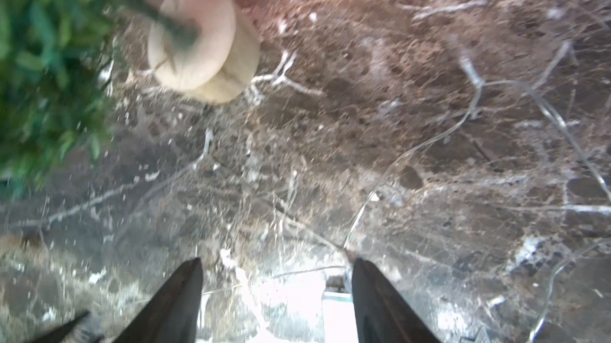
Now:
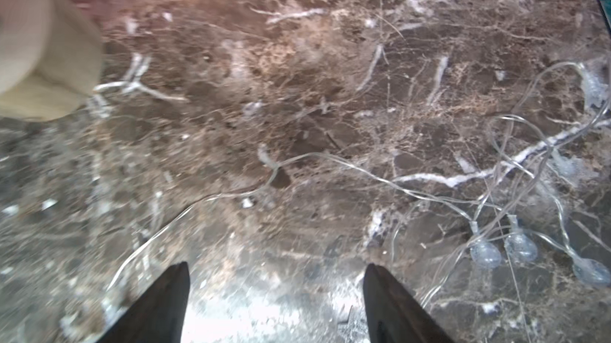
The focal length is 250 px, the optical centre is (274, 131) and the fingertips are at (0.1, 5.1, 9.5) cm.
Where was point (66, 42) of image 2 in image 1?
[240, 44]
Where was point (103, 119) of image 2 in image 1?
[256, 106]
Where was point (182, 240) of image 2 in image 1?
[311, 215]
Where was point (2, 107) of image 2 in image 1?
[198, 93]
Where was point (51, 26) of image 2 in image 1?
[234, 34]
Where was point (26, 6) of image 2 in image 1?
[219, 19]
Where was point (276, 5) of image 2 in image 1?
out of view
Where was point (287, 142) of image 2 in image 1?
[423, 144]
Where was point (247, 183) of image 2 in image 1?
[375, 178]
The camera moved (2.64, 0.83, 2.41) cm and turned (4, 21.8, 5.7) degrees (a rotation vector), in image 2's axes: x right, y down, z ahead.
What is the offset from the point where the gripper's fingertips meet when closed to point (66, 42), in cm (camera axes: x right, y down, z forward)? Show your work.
Same point in image 1: (240, 44)
Lens distortion: small
Corrected for the turn = (240, 44) rotated by (-4, -21.8, -5.7) degrees = (125, 62)
Shift in x = 125 − 66 = 59 px
Pixels from centre = 125 − 274 = -149 px
Depth = (focal length × move right − pixels from centre × move ahead) / shift = (250 × 2.64 − (-149) × 2.41) / 59 = (660 − (-359.09)) / 59 = 1019.09 / 59 = 17.3 cm
Right of the camera ≈ -14.5 cm
Down from the camera ≈ -5.8 cm
Offset = (right, down, depth) − fingertips = (-14.5, -5.8, 17.3) − (0.1, 5.1, 9.5) = (-14.6, -10.9, 7.8) cm
Is that point where the fingertips would close? no
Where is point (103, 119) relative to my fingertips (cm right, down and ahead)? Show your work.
Same point in image 1: (256, 106)
Lens distortion: small
Corrected for the turn = (256, 106) rotated by (-4, -21.8, -5.7) degrees = (151, 129)
Shift in x = 151 − 103 = 48 px
Pixels from centre = 151 − 274 = -123 px
Depth = (focal length × move right − pixels from centre × move ahead) / shift = (250 × 2.64 − (-123) × 2.41) / 48 = (660 − (-296.43)) / 48 = 956.43 / 48 = 19.9 cm
Right of the camera = (x − centre x) × depth / focal length = (103 − 274) × 19.9 / 250 = -13.6 cm
Down from the camera = (y − centre y) × depth / focal length = (119 − 131) × 19.9 / 250 = -1.0 cm
Offset = (right, down, depth) − fingertips = (-13.6, -1.0, 19.9) − (0.1, 5.1, 9.5) = (-13.7, -6.1, 10.4) cm
Is that point where the fingertips would close? no
